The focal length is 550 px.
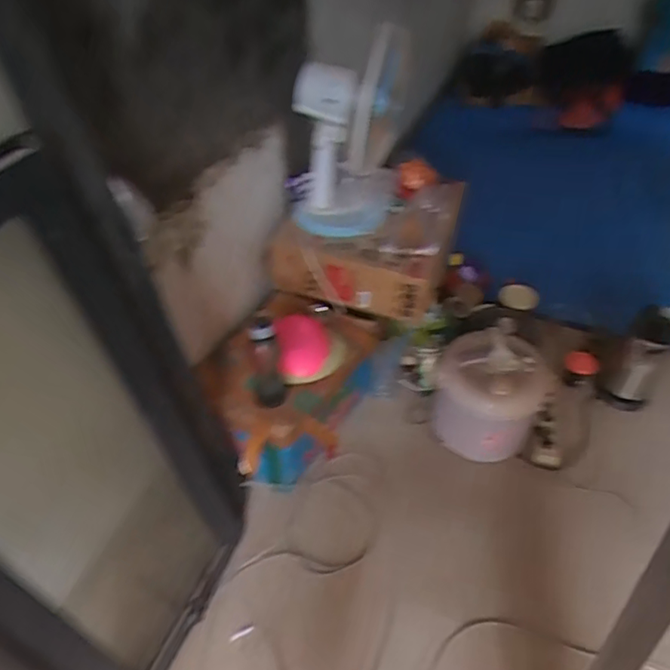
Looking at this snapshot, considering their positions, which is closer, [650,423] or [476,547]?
[476,547]

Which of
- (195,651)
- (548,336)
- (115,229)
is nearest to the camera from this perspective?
(115,229)

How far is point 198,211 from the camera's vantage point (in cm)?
111.7

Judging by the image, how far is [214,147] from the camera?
1.121m

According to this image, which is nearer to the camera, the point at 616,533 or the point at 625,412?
the point at 616,533

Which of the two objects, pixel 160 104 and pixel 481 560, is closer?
pixel 160 104

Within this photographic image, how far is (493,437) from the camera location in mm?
1284

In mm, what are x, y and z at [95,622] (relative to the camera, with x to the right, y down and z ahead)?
(-463, 555, 1063)

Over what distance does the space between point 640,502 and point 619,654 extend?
829 millimetres

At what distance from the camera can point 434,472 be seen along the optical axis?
4.434ft

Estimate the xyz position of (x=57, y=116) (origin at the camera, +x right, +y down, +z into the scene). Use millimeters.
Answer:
(-334, -263, 663)

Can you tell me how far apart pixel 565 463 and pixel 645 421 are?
27.6 cm

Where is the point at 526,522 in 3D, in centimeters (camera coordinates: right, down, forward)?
(44.8, 43.9, 128.9)

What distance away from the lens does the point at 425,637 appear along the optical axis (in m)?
1.161

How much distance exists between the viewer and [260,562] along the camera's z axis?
3.886ft

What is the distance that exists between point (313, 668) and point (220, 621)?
0.204 metres

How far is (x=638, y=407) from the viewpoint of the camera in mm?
1470

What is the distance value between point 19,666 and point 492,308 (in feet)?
4.356

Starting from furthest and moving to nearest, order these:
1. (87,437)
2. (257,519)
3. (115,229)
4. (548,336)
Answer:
1. (548,336)
2. (257,519)
3. (87,437)
4. (115,229)

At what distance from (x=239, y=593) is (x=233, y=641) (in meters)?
0.089

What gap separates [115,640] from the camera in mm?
1080

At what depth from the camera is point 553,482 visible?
1.326 meters

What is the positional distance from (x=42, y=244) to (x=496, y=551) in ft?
3.673
